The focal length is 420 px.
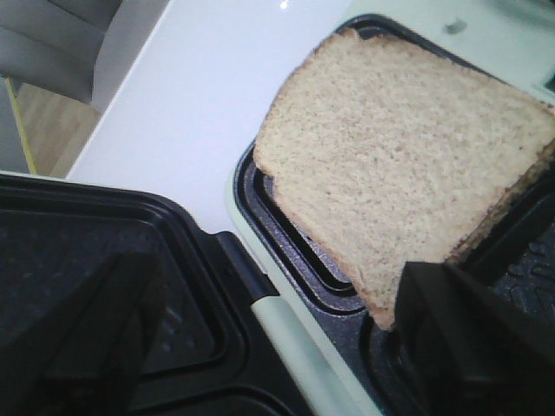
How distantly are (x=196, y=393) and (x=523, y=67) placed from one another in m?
0.184

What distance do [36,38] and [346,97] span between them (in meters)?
1.220

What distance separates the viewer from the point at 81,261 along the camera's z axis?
0.617ft

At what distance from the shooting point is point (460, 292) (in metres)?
0.092

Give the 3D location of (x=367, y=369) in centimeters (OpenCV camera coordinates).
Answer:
(3.9, 8.0, 19.0)

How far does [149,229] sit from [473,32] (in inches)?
7.29

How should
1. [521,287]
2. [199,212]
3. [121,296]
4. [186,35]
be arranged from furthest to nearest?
[186,35]
[199,212]
[521,287]
[121,296]

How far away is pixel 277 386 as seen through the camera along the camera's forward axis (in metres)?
0.183

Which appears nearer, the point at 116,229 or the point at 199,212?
the point at 116,229

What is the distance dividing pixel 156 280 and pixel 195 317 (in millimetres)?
106

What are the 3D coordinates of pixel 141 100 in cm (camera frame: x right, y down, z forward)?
(-15.2, -9.8, 47.6)

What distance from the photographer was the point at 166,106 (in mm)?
442

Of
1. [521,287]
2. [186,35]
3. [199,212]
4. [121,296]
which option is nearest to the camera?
[121,296]

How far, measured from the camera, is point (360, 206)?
194 millimetres

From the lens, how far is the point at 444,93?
18.0cm

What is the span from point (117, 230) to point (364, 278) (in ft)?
0.408

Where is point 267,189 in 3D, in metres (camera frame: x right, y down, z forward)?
(-0.006, 0.000, 0.251)

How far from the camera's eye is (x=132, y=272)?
0.097 m

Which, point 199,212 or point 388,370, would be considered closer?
point 388,370

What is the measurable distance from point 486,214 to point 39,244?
18.2 centimetres

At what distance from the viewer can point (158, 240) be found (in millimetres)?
227

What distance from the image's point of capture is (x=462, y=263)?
0.176 m

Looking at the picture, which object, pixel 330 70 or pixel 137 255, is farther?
pixel 330 70
